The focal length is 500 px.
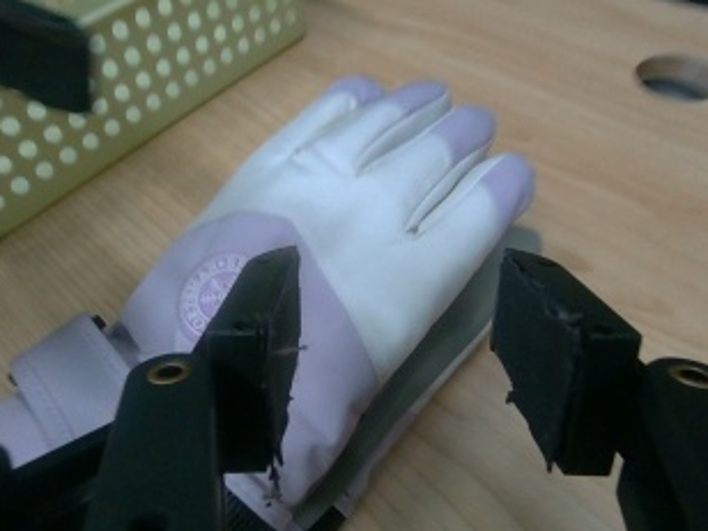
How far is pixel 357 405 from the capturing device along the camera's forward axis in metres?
0.14

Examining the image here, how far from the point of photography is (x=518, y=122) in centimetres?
29.8

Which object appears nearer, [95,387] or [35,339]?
[95,387]

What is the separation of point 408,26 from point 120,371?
0.33 meters

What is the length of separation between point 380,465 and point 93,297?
0.16 meters

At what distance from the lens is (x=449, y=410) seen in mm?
199

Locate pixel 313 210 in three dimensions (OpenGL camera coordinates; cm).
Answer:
(-1.3, 1.8, -16.6)

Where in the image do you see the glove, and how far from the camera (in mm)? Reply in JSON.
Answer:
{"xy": [368, 185], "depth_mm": 171}

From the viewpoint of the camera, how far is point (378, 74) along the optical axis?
13.37 inches

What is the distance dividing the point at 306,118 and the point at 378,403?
117mm

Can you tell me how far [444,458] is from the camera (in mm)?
189

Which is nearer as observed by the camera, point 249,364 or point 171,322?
point 249,364

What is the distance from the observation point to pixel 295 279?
0.10 meters

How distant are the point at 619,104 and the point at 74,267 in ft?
1.06

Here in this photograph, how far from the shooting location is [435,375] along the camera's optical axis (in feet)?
0.63

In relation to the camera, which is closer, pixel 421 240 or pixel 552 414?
pixel 552 414

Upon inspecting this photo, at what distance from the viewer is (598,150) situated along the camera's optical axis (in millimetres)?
279

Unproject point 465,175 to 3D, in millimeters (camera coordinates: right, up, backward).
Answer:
(41, 33, -187)
